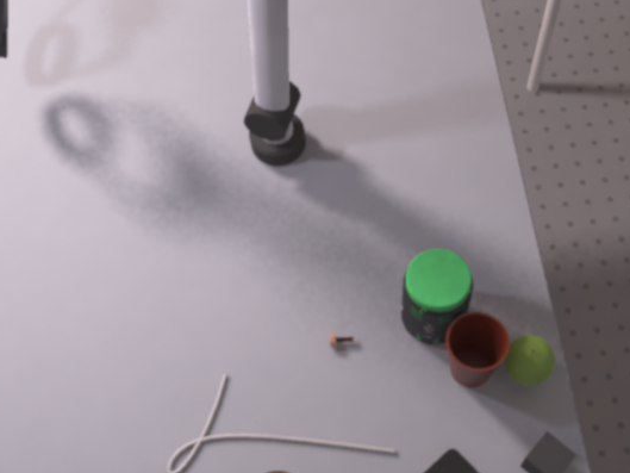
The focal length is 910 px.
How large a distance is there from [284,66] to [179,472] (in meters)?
0.523

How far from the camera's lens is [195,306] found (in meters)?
1.236

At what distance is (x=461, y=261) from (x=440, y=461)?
0.807 feet

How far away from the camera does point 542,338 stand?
113.7 cm

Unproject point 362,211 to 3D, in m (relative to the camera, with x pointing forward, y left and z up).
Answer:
(1.288, -0.068, 0.035)

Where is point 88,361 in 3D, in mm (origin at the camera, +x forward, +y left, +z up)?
(1209, 297, -165)

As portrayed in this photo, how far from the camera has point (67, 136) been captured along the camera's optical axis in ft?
4.519

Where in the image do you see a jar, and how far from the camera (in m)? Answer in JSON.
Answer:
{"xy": [435, 294], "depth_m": 1.090}

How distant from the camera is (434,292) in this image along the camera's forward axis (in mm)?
1092

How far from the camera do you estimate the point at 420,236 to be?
4.146 feet

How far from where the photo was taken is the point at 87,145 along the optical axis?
1367 millimetres

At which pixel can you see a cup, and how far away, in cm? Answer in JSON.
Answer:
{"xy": [475, 348], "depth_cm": 117.3}

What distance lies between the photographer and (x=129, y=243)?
128.7 cm

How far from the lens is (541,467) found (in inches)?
41.92
